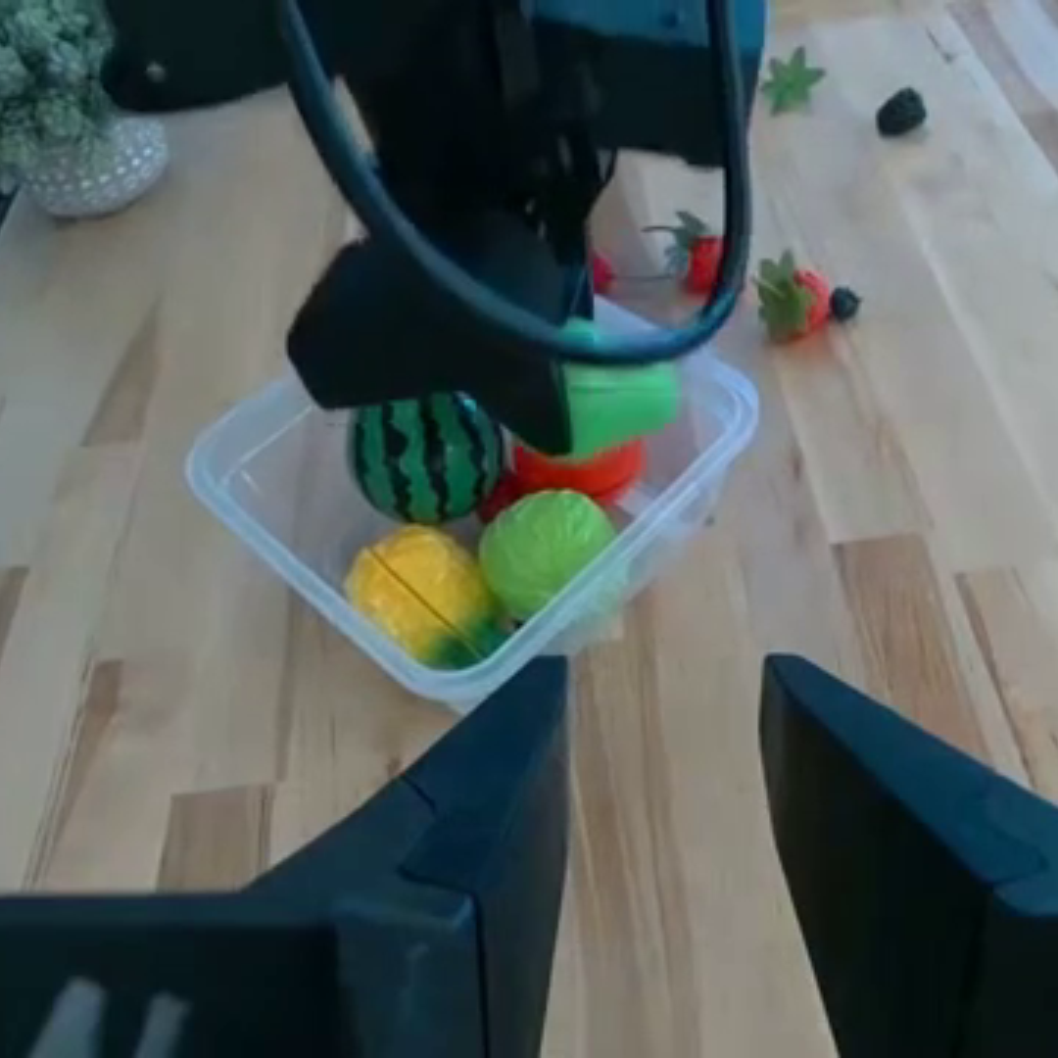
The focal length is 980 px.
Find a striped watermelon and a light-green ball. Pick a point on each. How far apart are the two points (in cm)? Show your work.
Striped watermelon: pixel (424, 442), depth: about 37.4 cm
Light-green ball: pixel (548, 539), depth: about 35.5 cm
Difference across the image: about 6.1 cm
Depth difference = 37.4 - 35.5 = 1.9 cm
Total distance = sqrt(difference across the image^2 + depth difference^2) = sqrt(6.1^2 + 1.9^2) = 6.4 cm
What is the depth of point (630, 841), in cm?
33.6
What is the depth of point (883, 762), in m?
0.079
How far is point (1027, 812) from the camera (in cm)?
7.0
